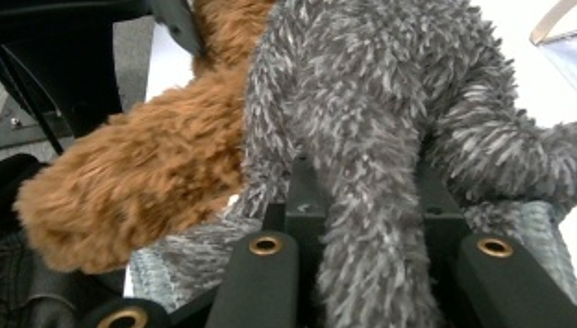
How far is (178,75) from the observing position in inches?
12.89

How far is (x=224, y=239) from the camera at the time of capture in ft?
0.327

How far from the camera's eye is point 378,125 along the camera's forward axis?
8.5cm

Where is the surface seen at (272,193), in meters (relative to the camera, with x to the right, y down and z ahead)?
(-0.004, 0.008, 0.109)

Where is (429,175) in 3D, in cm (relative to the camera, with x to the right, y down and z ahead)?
(3.3, 0.3, 9.0)

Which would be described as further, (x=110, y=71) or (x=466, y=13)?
(x=110, y=71)

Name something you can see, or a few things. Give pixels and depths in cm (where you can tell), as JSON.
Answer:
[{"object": "grey garment", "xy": [368, 69], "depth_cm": 9.0}, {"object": "bear", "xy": [154, 173]}]

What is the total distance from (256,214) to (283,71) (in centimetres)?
4.0

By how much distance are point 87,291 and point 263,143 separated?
27.0 cm

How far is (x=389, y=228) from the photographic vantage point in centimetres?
7.0

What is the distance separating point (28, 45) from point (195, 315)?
413mm

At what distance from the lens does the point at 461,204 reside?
0.332 feet

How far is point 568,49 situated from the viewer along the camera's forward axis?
0.284 metres

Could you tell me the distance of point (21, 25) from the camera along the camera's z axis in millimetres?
362

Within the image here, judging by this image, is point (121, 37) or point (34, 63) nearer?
point (34, 63)

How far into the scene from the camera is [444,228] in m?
0.076

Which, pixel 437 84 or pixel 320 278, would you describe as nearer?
pixel 320 278
